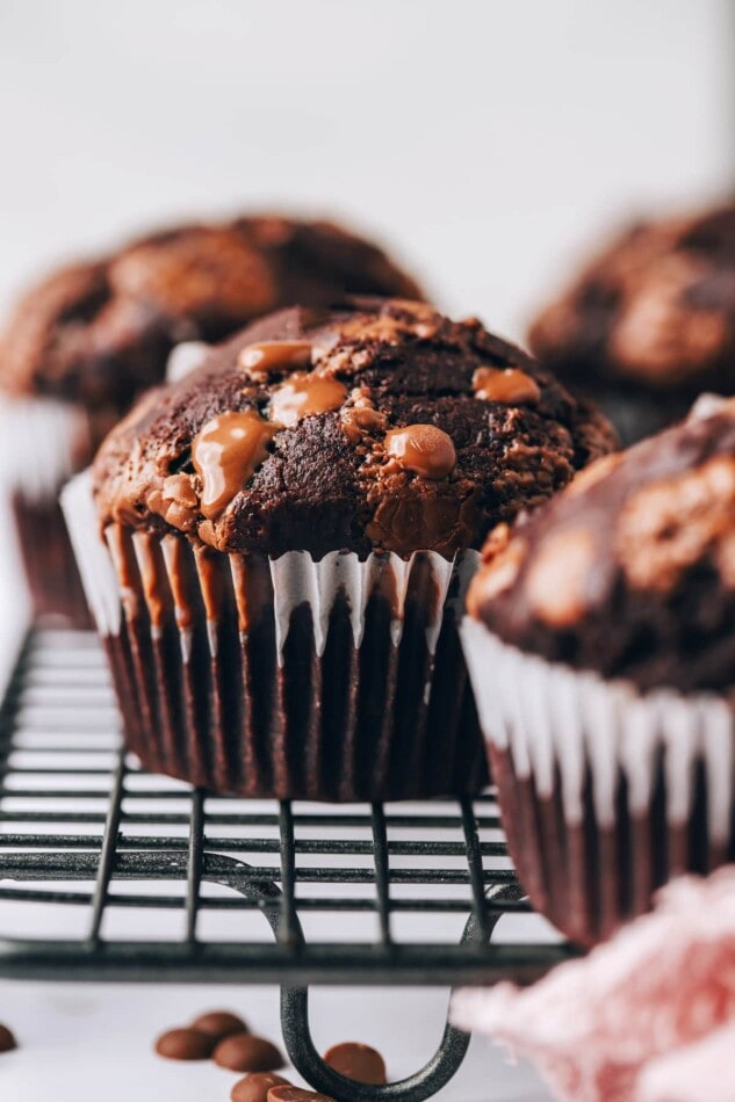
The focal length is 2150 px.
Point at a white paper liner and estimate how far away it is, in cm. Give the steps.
Position in the image: (283, 574)
Opposite edges: (74, 553), (461, 602)
Size in pixels = √((461 - 74)² + (602 - 553)²) = 390 px
Physical size ≈ 5.5 cm
Distance = focal length · physical size / size in pixels = 2150 · 5.5 / 390 = 30.3 cm
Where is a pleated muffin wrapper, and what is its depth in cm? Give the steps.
Position in the image: (286, 664)
Opposite edges: (91, 601), (477, 730)
Size in pixels = √((477 - 91)² + (730 - 601)²) = 407 px
Physical size ≈ 5.9 cm
Distance = focal length · physical size / size in pixels = 2150 · 5.9 / 407 = 31.2 cm
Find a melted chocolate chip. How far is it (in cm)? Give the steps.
Position in the image: (229, 456)
Opposite edges: (202, 512), (253, 410)
Size in pixels = √((253 - 202)² + (512 - 410)²) = 114 px
Physical size ≈ 1.6 cm
Distance = focal length · physical size / size in pixels = 2150 · 1.6 / 114 = 30.2 cm
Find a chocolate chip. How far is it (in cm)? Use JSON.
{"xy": [247, 1053], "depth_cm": 30.3}
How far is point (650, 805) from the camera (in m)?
0.26
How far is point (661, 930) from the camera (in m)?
0.25
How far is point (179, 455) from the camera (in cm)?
30.5
